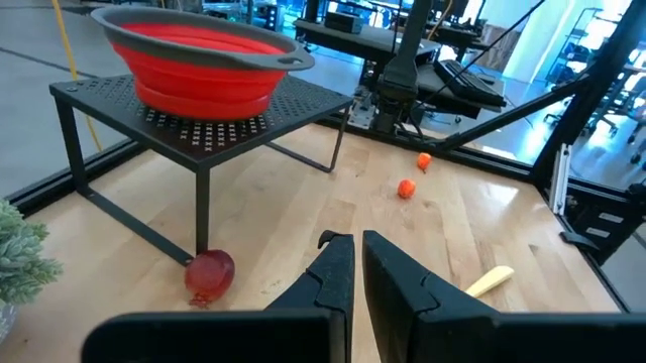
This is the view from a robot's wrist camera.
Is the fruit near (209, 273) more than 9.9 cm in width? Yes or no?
No.
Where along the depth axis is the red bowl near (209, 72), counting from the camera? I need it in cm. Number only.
27.6
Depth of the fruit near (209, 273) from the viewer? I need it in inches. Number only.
11.9
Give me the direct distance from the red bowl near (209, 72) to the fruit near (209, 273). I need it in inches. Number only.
7.1
